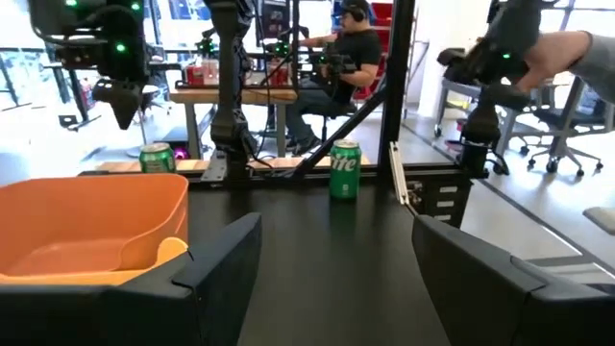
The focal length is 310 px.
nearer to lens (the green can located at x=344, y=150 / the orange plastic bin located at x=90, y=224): the orange plastic bin
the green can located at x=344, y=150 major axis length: 5.0 inches
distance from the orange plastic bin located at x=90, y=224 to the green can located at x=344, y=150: 18.8 inches
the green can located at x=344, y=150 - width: 2.4 inches
